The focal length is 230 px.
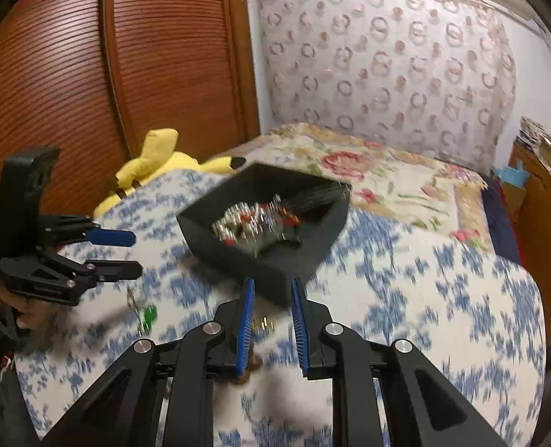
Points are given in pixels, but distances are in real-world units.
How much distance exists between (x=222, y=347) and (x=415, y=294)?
183mm

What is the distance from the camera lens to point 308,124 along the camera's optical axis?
1.342 m

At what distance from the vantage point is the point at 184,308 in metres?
0.189

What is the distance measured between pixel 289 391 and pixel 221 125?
127.5cm

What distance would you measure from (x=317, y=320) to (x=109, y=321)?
219 millimetres

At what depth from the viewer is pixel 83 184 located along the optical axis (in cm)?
63.1

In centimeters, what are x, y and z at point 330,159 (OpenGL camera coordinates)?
(27.3, 31.6, -107.2)

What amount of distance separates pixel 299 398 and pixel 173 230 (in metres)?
0.246

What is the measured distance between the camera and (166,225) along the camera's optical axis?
0.291 m

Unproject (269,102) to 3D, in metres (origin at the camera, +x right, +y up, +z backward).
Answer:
(-0.061, 1.243, -2.111)

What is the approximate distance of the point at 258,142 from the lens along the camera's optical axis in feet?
3.996

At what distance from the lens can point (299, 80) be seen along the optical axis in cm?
180.9

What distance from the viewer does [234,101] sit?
3.896ft

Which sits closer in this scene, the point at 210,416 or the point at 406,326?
the point at 210,416

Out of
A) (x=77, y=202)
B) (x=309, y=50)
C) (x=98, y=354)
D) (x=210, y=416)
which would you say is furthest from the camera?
(x=309, y=50)

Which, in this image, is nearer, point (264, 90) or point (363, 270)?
point (363, 270)

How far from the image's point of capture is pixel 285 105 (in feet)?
6.697

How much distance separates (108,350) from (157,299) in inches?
3.09

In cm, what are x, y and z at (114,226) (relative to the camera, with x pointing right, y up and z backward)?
(-26.2, -0.3, -30.5)

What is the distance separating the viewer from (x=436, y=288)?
0.174 meters

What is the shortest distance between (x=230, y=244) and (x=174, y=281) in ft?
0.314

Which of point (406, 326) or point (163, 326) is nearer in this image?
point (406, 326)

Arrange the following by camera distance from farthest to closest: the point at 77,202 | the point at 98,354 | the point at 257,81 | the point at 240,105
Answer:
the point at 257,81 > the point at 240,105 > the point at 77,202 > the point at 98,354
